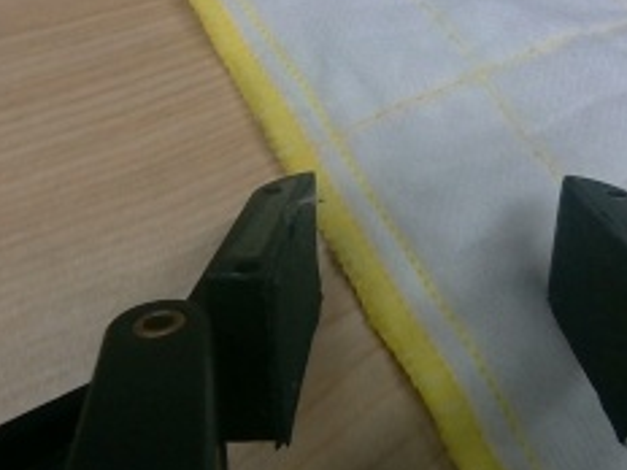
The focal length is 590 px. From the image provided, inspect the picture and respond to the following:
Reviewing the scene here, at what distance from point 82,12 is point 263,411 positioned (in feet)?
0.379

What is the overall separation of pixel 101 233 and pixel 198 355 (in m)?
0.062

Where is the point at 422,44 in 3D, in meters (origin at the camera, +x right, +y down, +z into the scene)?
(0.026, -0.045, 0.135)

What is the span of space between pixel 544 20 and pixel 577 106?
2.7cm

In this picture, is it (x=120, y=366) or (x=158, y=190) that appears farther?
(x=158, y=190)

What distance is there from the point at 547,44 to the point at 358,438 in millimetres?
98

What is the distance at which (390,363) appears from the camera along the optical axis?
0.104 metres

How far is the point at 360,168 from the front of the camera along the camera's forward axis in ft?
0.398

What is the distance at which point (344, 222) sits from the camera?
4.57 inches

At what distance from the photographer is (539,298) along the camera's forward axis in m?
0.106

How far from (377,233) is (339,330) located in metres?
0.021

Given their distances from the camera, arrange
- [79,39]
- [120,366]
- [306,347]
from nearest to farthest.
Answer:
[120,366] < [306,347] < [79,39]

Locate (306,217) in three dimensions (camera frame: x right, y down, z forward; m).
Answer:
(-0.001, -0.003, 0.090)

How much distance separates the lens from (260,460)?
0.099 m

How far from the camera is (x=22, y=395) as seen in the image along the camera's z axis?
0.107 m

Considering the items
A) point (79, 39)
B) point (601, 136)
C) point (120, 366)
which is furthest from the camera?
point (79, 39)

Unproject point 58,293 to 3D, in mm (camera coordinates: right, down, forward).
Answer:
(-46, 10, 115)

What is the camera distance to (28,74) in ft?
0.454

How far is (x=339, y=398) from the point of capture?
0.102 meters

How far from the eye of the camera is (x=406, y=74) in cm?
13.1

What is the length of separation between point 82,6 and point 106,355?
0.111m

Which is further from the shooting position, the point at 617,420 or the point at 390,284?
the point at 390,284
